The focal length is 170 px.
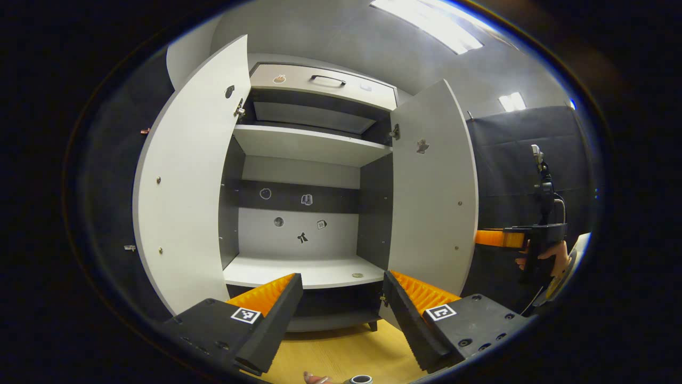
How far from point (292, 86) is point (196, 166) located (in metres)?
0.379

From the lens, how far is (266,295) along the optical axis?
0.321ft

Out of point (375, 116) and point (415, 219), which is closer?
point (415, 219)

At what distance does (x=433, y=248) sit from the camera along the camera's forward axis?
310 mm

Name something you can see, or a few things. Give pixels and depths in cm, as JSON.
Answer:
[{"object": "cabinet", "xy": [314, 144], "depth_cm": 49.7}]

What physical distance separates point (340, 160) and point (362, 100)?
27.7 cm

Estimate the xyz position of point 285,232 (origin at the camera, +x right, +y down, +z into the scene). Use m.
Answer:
(-0.208, 0.165, 0.622)

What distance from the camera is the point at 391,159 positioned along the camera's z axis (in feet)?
1.671

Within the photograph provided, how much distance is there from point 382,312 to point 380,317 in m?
0.040

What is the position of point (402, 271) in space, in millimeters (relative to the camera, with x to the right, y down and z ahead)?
(167, 230, 389)

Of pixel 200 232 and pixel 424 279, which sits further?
pixel 424 279

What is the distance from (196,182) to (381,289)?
0.588m

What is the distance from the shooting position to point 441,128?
30.0cm

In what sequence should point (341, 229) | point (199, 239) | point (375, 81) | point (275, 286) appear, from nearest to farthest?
point (275, 286) → point (199, 239) → point (375, 81) → point (341, 229)

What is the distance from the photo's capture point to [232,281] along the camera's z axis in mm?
308

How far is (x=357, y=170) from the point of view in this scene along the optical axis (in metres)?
0.737

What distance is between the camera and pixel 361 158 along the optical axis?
0.609m

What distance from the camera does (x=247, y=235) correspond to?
57.5 centimetres
